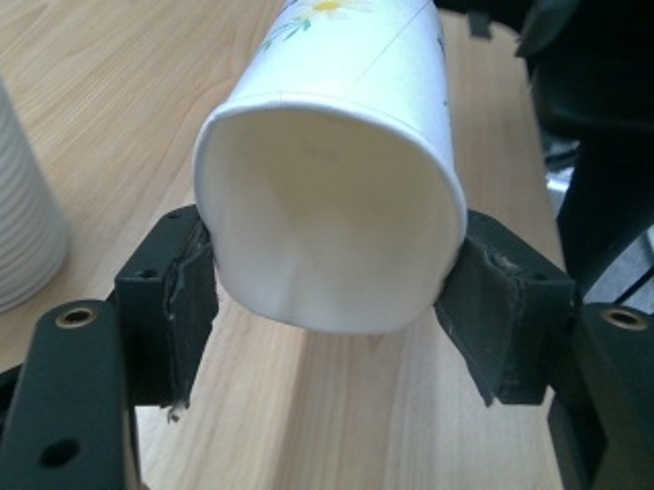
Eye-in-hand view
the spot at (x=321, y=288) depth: 9.7 centimeters
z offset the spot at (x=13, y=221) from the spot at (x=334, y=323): 5.5 centimeters
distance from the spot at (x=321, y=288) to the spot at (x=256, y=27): 32.2 centimeters
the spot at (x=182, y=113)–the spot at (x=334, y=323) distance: 22.1 centimeters
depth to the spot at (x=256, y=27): 35.4 centimeters
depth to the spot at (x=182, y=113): 27.5 centimeters
